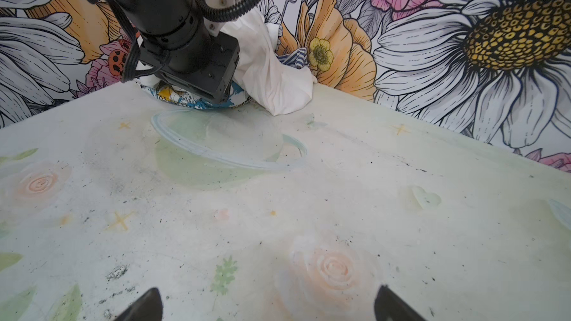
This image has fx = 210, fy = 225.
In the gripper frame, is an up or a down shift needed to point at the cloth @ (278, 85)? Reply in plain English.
In the end effector's frame, pointing straight at the cloth @ (278, 85) requires the gripper to move up.
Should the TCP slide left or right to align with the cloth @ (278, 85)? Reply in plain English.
To reach the cloth @ (278, 85), the hand has to go right.
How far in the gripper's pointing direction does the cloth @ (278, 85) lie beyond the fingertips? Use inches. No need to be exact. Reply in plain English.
Along the gripper's pointing direction, the cloth @ (278, 85) lies ahead of the fingertips by 14 inches.
